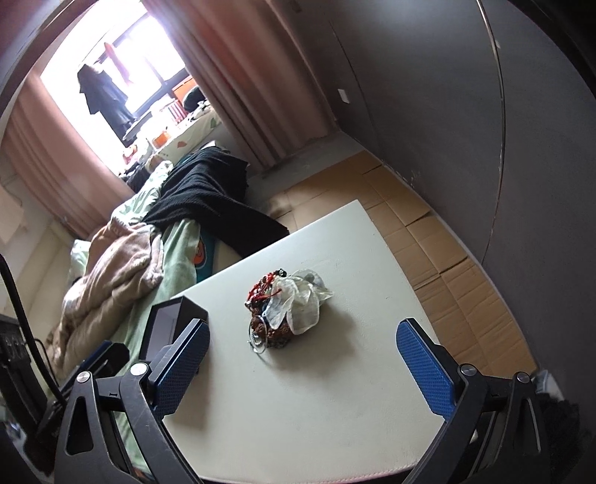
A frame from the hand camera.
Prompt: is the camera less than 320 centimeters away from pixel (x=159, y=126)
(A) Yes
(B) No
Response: (A) Yes

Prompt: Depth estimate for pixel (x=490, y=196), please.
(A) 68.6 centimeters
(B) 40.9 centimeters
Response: (B) 40.9 centimeters

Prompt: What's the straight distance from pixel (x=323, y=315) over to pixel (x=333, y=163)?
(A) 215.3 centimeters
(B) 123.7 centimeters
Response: (B) 123.7 centimeters

